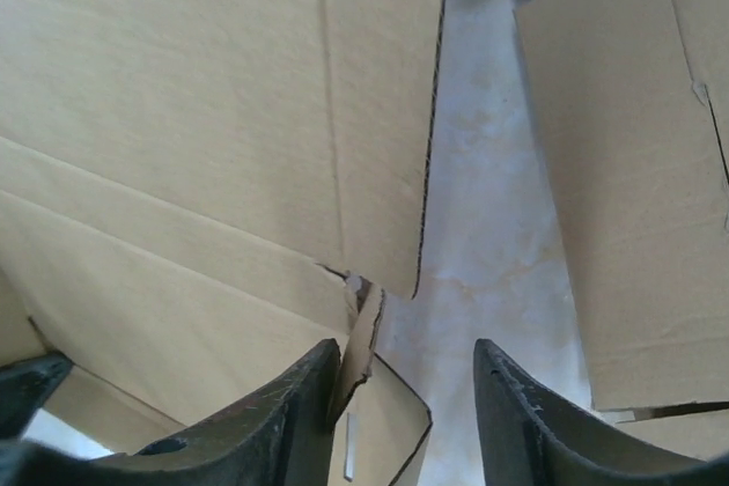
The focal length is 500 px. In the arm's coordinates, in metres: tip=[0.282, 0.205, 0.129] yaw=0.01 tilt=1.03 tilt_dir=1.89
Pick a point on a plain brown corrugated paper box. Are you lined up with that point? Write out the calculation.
Plain brown corrugated paper box: pixel (179, 141)
Where the gripper would land if it went straight down: (510, 341)
Offset right in the image ≈ -0.046 m
Offset up in the image ≈ 0.056 m
Image right, in the arm's axes = (cos(yaw), sin(yaw)) = (cos(0.01), sin(0.01)) = (1.000, 0.010)
Image up, in the arm's axes = (-sin(yaw), cos(yaw)) = (-0.010, 1.000)
Move = offset right × image right + offset up × image up = -0.046 × (1.000, 0.010) + 0.056 × (-0.010, 1.000) = (-0.047, 0.056) m
New position = tip + move = (0.282, 0.205) + (-0.047, 0.056) = (0.235, 0.261) m
Length of the move = √((-0.047)² + 0.056²) = 0.073 m
Lined up (within 0.02 m)? 0.073 ≥ 0.02, so no
